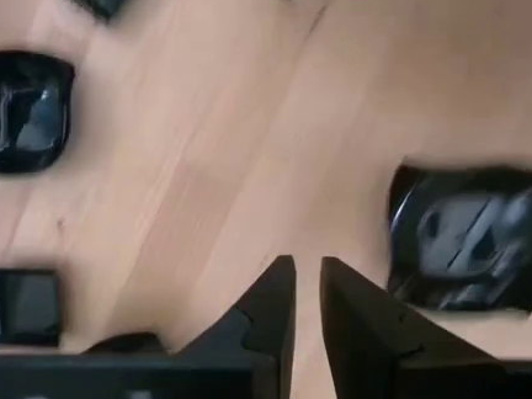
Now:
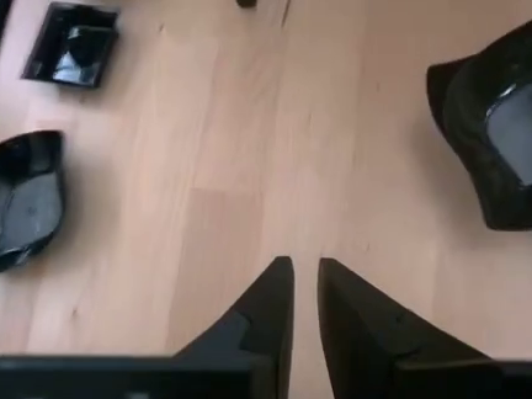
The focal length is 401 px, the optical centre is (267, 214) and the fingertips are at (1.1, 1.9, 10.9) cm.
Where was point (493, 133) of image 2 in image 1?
[426, 228]
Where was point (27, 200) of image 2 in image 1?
[31, 111]
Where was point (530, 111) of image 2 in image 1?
[460, 224]
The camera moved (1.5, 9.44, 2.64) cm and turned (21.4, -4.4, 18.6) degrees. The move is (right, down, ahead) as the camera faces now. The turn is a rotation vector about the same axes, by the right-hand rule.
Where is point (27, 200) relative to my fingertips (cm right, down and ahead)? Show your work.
Same point in image 1: (31, 111)
Lens distortion: small
With the camera's turn undone = (31, 111) rotated by (-21.4, 4.4, -18.6) degrees = (73, 335)
Disparity in y = 335 - 200 = 135 px
Pixels from centre = 335 - 214 = 121 px
Depth = (focal length * move down - pixels from centre * move ahead) / disparity = (401 * 9.44 - 121 * 2.64) / 135 = (3785.44 - 319.44) / 135 = 3466 / 135 = 25.7 cm
Right of the camera = (x - centre x) * depth / focal length = (27 - 267) * 25.7 / 401 = -15.4 cm
Down from the camera = (y - centre y) * depth / focal length = (200 - 214) * 25.7 / 401 = -0.9 cm
From the fingertips = (right, down, depth) - fingertips = (-15.4, -0.9, 25.7) - (1.1, 1.9, 10.9) = (-16.5, -2.8, 14.8) cm
Between the fingers? no
